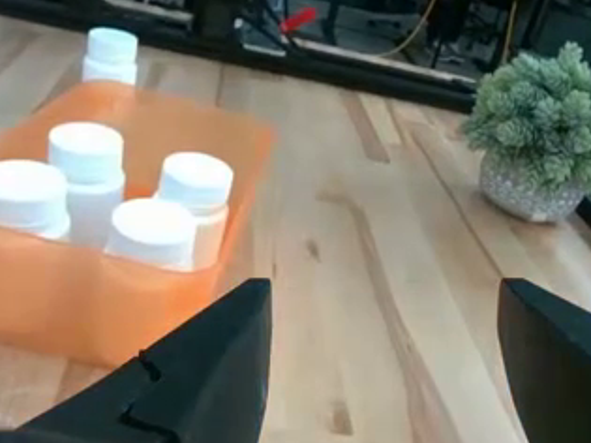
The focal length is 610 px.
How far into the scene is the surface at (30, 96), counting from the camera (meters)? Round it. Leave out the unit. 0.52
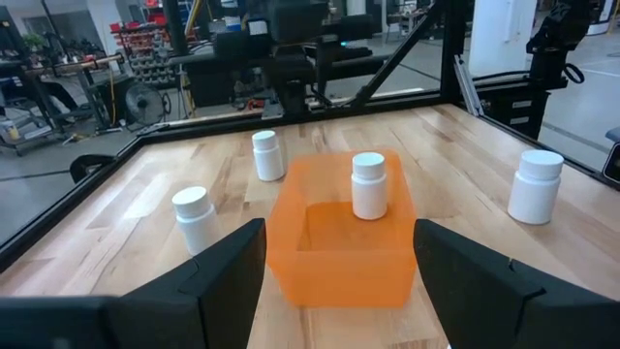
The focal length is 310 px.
How far into the scene is the surface at (227, 118), counting from the camera (meters)? Round it. Leave out the unit. 0.74
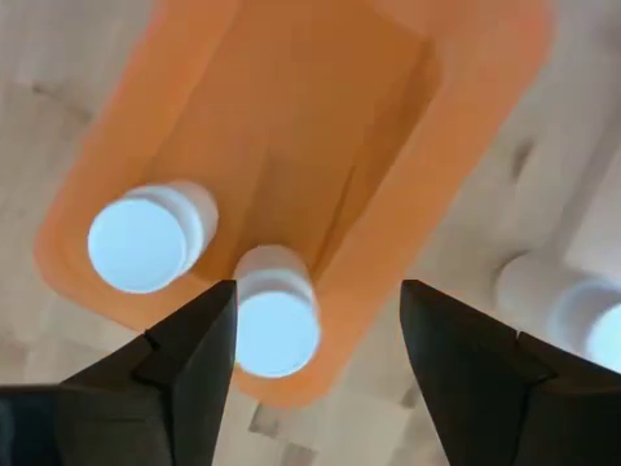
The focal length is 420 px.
How far into the scene is the surface at (80, 42), counting from the camera (meters)? Round it. Leave out the unit. 0.20
